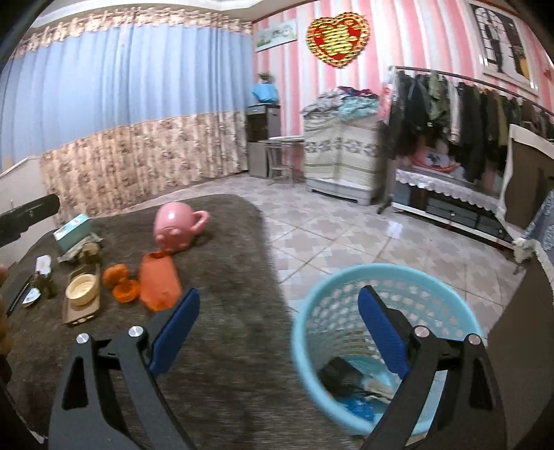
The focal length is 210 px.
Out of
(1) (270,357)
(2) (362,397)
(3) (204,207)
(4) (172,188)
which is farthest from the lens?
(4) (172,188)

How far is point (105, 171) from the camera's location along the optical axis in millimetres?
1706

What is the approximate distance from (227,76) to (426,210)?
113.93 inches

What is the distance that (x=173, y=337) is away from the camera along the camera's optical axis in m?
0.074

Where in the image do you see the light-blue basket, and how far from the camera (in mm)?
[312, 312], 232 mm

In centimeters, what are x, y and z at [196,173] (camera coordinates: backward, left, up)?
(-263.9, 109.3, 71.3)

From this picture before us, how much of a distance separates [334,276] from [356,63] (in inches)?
97.85

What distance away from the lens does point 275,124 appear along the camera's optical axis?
8.639ft

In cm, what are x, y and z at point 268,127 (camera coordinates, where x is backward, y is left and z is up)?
(-257.5, 13.1, 129.9)

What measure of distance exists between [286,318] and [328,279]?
7.7cm

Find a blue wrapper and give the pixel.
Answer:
(357, 405)

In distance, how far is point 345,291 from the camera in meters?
0.292

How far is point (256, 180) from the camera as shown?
9.070 ft

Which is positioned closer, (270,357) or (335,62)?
(270,357)

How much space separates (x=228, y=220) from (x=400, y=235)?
1.371 metres

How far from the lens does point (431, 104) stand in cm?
110.2

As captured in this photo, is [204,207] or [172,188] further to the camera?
[172,188]

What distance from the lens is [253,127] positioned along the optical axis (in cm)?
269.7

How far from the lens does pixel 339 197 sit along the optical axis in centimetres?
208.9
